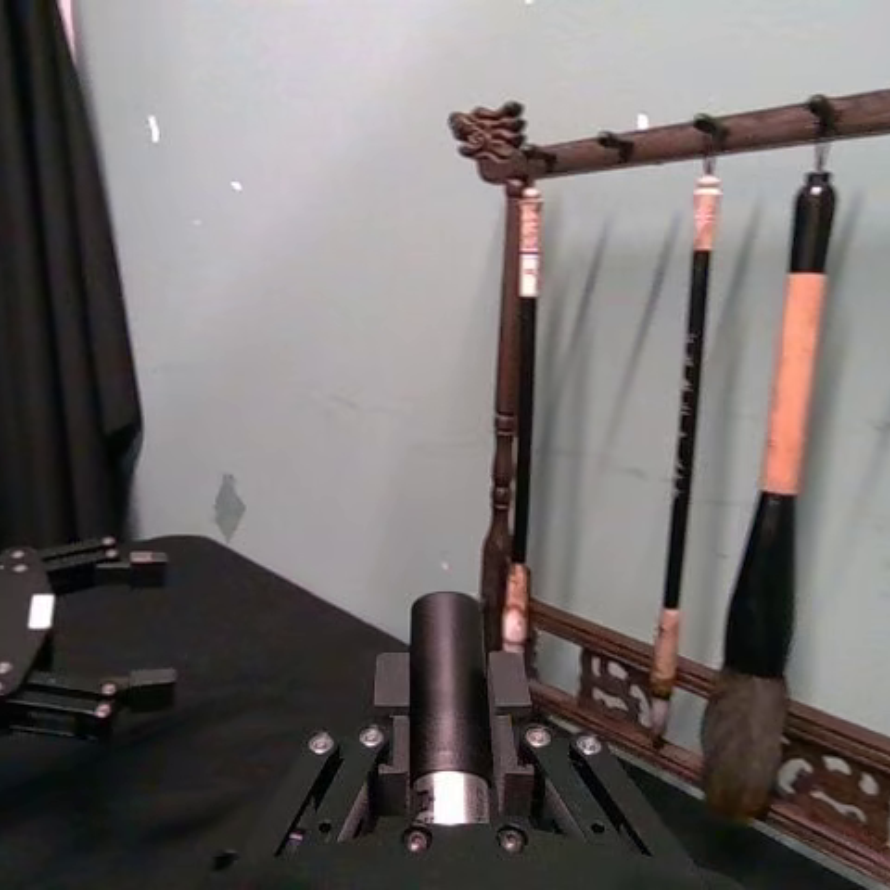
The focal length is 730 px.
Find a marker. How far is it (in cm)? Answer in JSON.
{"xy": [451, 688], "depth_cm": 14.8}
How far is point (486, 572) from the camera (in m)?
0.40
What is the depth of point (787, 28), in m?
0.32
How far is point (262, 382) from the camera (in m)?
0.70
